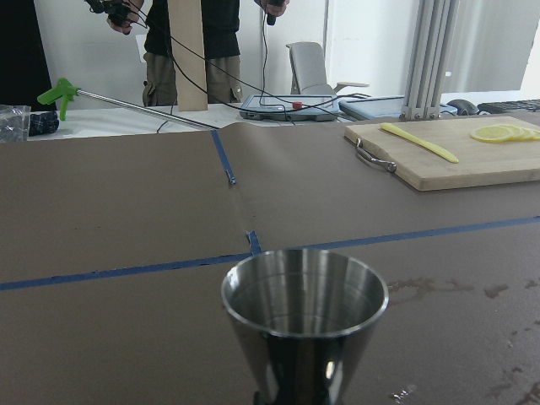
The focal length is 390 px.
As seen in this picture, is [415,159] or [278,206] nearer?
[278,206]

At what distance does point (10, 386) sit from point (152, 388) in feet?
0.274

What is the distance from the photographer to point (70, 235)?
1.235ft

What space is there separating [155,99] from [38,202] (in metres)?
1.248

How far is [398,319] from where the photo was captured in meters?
0.277

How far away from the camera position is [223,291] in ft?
0.549

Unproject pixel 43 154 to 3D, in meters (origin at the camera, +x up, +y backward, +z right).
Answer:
(0.074, -0.580, -0.336)

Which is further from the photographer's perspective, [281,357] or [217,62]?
[217,62]

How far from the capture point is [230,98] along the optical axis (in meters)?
1.653

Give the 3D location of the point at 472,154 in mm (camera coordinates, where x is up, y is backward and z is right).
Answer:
(68, -533, 275)

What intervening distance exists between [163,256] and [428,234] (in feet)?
0.819

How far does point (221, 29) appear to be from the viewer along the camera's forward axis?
154.1cm

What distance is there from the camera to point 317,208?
16.83 inches

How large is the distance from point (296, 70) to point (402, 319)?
200.5 cm

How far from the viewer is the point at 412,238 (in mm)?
374

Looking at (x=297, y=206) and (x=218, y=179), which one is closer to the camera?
(x=297, y=206)

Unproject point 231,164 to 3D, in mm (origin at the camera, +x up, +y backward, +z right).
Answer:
(57, -549, -54)

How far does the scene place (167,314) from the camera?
281 millimetres

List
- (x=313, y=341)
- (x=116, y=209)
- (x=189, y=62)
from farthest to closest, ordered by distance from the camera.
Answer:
1. (x=189, y=62)
2. (x=116, y=209)
3. (x=313, y=341)

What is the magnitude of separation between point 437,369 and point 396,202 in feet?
0.759

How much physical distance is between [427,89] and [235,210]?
1.604 ft

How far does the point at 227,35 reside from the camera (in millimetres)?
1564

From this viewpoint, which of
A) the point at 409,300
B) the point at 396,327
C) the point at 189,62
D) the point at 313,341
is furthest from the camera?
the point at 189,62
